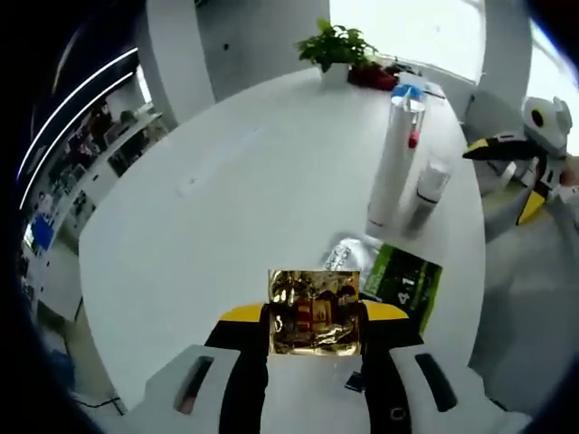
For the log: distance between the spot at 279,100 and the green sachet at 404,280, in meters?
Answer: 0.768 meters
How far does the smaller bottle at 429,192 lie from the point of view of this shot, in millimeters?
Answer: 174 millimeters
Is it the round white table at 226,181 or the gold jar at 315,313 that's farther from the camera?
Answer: the round white table
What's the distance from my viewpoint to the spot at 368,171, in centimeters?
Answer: 33.9 centimeters
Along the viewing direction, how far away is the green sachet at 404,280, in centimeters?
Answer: 20.8 centimeters
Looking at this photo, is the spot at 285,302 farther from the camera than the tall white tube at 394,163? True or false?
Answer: false
